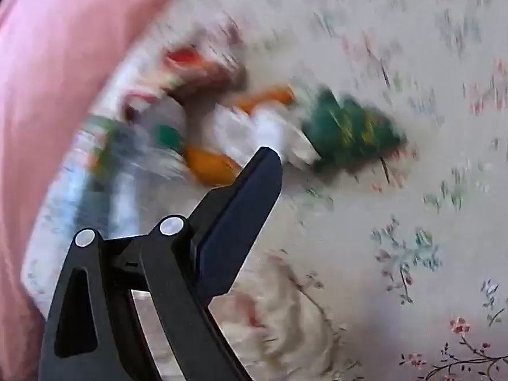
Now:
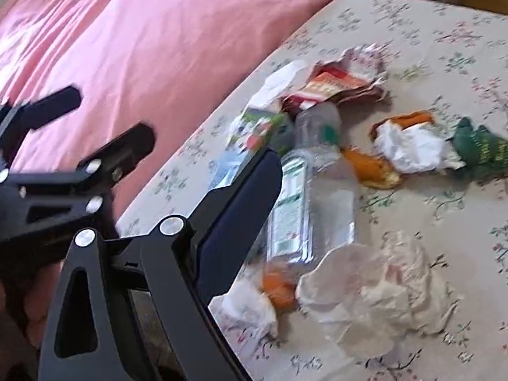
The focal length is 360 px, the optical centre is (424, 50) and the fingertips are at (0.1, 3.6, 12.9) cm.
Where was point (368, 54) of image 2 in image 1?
[219, 30]
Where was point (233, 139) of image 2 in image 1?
[73, 158]
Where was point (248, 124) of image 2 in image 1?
[88, 136]
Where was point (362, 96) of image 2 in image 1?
[210, 82]
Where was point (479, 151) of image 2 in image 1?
[339, 132]
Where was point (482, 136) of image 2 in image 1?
[344, 111]
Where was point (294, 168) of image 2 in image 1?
[121, 183]
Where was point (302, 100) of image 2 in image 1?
[138, 99]
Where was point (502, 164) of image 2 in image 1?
[373, 145]
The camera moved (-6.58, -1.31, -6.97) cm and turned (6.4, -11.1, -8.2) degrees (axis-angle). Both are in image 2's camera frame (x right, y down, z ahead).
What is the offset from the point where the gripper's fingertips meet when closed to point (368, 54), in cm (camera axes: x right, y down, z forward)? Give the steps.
Same point in image 1: (219, 30)
Lens distortion: too large to triangulate
Depth: about 38.8 cm
Right of the camera = (x - centre x) * depth / focal length = (368 - 424) * 38.8 / 360 = -6.0 cm
Down from the camera = (y - centre y) * depth / focal length = (54 - 50) * 38.8 / 360 = 0.4 cm
Offset = (right, down, depth) - fingertips = (-6.0, 0.4, 38.8) - (0.1, 3.6, 12.9) = (-6.1, -3.2, 25.9) cm
Between the fingers? no
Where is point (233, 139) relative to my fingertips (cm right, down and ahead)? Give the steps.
Same point in image 1: (73, 158)
Lens distortion: too large to triangulate
Depth: about 25.7 cm
Right of the camera: about -15.6 cm
Down from the camera: about 7.3 cm
Offset = (right, down, depth) - fingertips = (-15.6, 7.3, 25.7) - (0.1, 3.6, 12.9) = (-15.7, 3.7, 12.8) cm
Between the fingers? no
